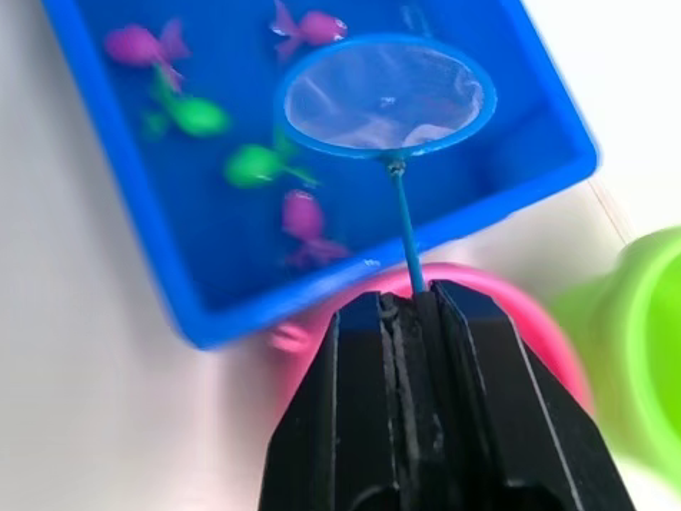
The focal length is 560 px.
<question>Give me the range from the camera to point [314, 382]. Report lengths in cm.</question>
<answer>6.8 centimetres</answer>
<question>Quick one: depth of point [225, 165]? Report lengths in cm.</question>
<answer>26.6 centimetres</answer>
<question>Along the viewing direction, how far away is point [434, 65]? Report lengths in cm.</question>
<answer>20.5 centimetres</answer>
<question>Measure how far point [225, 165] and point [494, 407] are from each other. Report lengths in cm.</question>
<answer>22.5 centimetres</answer>
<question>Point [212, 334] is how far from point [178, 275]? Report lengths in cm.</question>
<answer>2.5 centimetres</answer>
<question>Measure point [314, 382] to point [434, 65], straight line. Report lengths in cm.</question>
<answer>16.7 centimetres</answer>
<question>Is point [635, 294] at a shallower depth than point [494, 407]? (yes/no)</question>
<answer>no</answer>
